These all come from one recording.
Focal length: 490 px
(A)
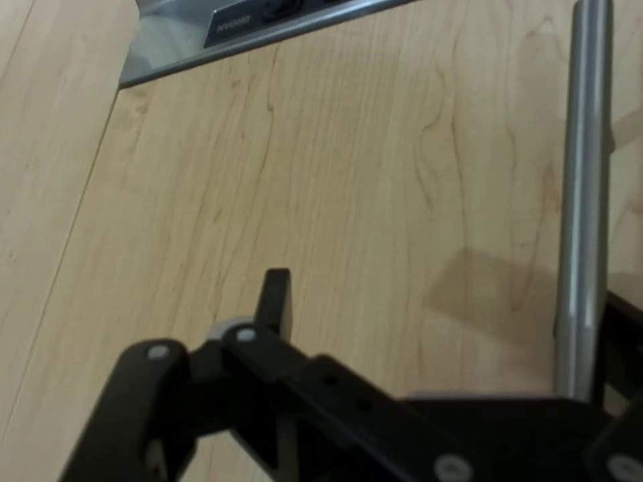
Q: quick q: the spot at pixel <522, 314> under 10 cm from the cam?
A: no
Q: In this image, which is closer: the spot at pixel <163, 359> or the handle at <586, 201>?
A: the spot at pixel <163, 359>
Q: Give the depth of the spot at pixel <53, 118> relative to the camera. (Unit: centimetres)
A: ~44.8 cm
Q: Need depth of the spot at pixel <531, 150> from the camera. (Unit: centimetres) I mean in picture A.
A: ~18.5 cm
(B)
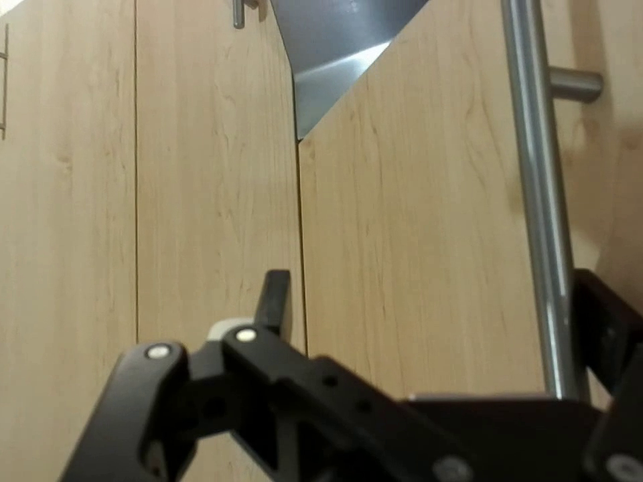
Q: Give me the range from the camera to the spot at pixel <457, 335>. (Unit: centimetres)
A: ~38.2 cm
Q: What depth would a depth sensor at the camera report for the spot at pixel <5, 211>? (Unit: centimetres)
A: ~83.2 cm
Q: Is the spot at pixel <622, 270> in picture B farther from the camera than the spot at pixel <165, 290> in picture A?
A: yes
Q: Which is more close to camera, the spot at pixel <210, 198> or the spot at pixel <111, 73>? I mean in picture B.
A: the spot at pixel <210, 198>
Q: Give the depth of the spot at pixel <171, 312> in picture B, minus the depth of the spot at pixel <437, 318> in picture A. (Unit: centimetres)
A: 38.6 cm
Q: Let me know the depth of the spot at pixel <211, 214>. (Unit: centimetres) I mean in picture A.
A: ~27.7 cm
